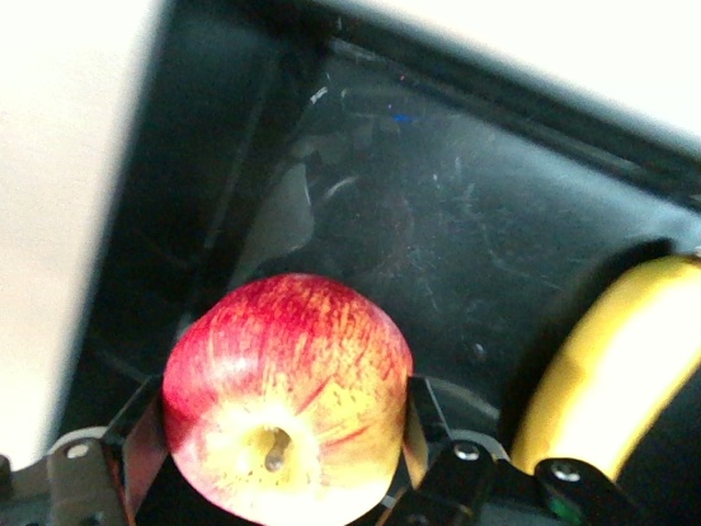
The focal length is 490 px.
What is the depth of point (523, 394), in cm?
25.2
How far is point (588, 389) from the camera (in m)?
0.21
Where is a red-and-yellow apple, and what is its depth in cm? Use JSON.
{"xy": [286, 405], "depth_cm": 12.0}
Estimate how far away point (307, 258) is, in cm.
25.6
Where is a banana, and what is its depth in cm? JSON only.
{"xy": [619, 393], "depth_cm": 20.2}
